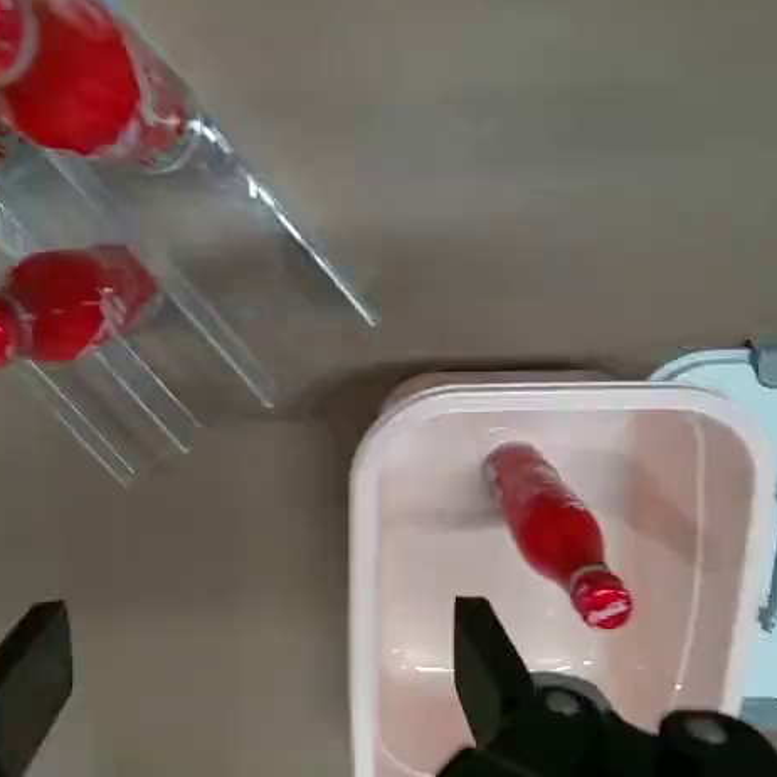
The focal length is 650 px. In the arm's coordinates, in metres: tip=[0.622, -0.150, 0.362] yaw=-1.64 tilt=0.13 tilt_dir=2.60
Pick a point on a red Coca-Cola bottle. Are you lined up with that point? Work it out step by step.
Red Coca-Cola bottle: pixel (78, 83)
Going straight down, the gripper lands at: (320, 341)
Offset right in the image ≈ -0.063 m
Offset up in the image ≈ 0.131 m
Image right, in the arm's axes = (cos(yaw), sin(yaw)) = (cos(-1.64), sin(-1.64)) = (-0.069, -0.998)
Image up, in the arm's axes = (-sin(yaw), cos(yaw)) = (0.998, -0.069)
Move = offset right * image right + offset up * image up = -0.063 * (-0.069, -0.998) + 0.131 * (0.998, -0.069) = (0.135, 0.054) m
Goal = tip + move = (0.622, -0.150) + (0.135, 0.054) = (0.757, -0.096) m
Distance to move = sqrt(0.135^2 + 0.054^2) = 0.145 m
Lined up (within 0.02 m)? 0.145 >= 0.02, so no
